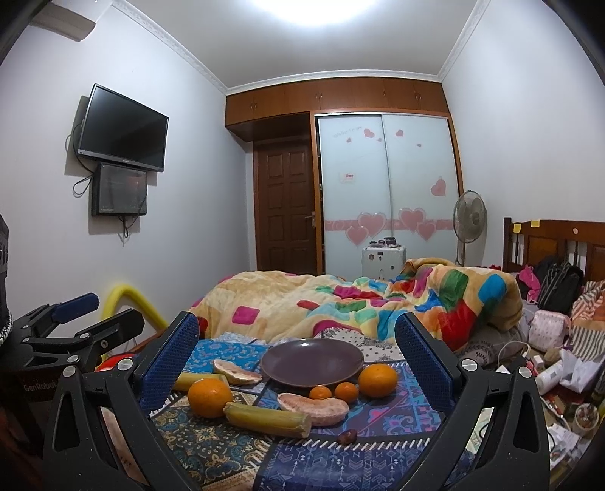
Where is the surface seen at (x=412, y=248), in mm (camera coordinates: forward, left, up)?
(2083, -1141, 21)

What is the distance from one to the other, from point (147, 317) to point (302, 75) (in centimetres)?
274.6

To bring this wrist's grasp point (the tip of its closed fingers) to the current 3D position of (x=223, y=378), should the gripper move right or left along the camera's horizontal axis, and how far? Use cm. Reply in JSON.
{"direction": "left", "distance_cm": 12.1}

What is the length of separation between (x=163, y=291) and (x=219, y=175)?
1.40 metres

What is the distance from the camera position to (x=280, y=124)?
2475 mm

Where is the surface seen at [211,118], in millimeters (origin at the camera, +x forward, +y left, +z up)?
(2090, 891, 1403)

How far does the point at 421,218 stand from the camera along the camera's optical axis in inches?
80.45

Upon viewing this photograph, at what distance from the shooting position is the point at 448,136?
1861mm

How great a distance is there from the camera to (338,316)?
2.362 ft

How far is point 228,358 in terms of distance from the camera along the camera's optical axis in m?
0.45

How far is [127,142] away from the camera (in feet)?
3.36

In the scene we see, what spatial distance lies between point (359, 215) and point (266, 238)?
1.34 metres

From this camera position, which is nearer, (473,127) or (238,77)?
(473,127)

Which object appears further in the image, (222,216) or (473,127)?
(222,216)

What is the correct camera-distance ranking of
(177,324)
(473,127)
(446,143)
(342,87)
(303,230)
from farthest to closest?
(303,230) → (342,87) → (446,143) → (473,127) → (177,324)

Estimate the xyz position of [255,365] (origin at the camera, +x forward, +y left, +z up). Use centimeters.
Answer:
(42.7, 8.0, -23.2)

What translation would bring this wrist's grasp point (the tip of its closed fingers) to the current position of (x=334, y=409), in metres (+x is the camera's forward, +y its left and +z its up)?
(0.130, -0.051, -0.177)

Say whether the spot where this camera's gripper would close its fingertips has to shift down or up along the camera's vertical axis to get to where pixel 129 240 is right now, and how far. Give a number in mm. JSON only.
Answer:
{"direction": "up", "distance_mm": 98}

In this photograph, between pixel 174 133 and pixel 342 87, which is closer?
pixel 174 133

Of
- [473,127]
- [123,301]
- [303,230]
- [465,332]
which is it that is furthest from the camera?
[303,230]

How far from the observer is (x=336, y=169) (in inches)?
87.23

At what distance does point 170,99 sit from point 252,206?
1828 mm

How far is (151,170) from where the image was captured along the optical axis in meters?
1.30

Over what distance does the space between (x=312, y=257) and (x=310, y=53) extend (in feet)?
7.78

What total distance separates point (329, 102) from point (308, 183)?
42.32 inches

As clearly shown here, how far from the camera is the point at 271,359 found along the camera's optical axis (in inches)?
16.90

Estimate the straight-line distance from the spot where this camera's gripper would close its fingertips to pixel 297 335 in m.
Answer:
0.57
